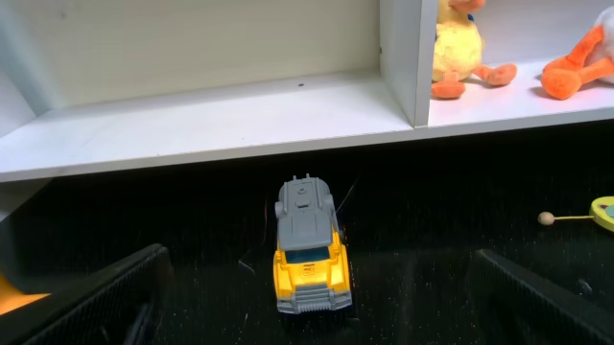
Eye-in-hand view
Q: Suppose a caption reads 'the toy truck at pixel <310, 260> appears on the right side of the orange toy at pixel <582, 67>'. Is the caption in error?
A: yes
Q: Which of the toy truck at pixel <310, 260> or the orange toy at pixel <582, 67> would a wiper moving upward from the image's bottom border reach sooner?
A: the toy truck
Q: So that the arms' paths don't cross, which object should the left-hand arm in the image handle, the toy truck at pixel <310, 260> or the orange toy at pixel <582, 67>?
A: the toy truck
